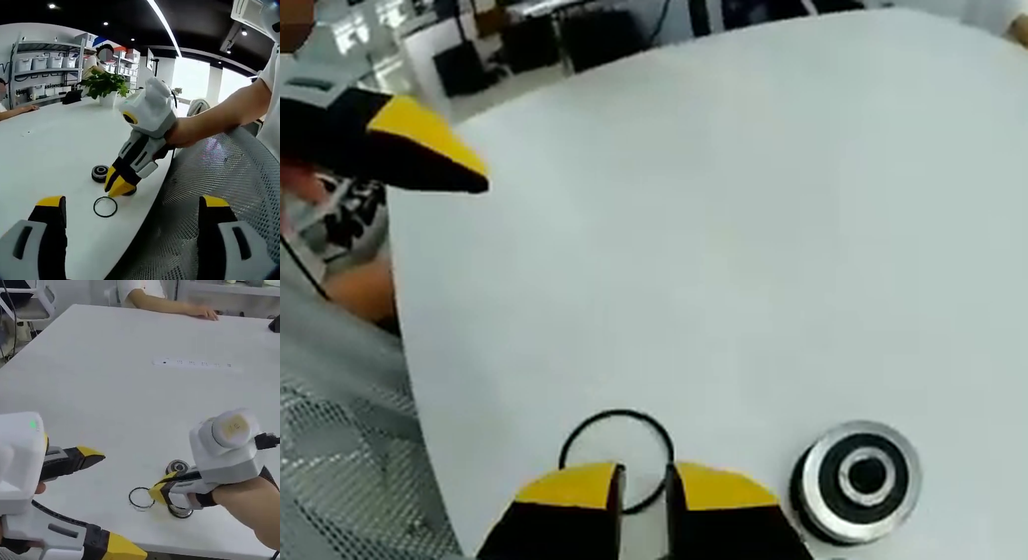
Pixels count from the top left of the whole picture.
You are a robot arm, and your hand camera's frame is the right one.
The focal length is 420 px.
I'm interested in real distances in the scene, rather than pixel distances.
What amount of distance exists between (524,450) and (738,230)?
15.6cm

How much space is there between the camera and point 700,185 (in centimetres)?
26.5

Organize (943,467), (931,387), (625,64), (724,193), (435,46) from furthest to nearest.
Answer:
(435,46)
(625,64)
(724,193)
(931,387)
(943,467)

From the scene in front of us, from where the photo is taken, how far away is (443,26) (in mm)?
2671

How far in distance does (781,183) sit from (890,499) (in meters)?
0.202

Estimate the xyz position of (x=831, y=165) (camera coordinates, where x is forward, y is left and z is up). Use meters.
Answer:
(0.264, -0.123, 0.078)

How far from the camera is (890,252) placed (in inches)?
7.90

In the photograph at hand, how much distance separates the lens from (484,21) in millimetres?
2954

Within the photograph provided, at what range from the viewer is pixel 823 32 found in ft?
1.783

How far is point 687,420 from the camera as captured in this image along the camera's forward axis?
0.155 meters

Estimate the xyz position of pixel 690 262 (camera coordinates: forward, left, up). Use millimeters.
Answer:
(216, -19, 9)

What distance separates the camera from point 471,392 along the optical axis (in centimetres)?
17.4

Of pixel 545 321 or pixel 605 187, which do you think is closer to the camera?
pixel 545 321

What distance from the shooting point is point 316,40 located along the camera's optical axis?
2830mm

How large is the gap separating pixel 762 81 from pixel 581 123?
0.192m

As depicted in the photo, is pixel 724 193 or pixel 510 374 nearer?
pixel 510 374

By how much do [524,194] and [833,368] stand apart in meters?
0.231
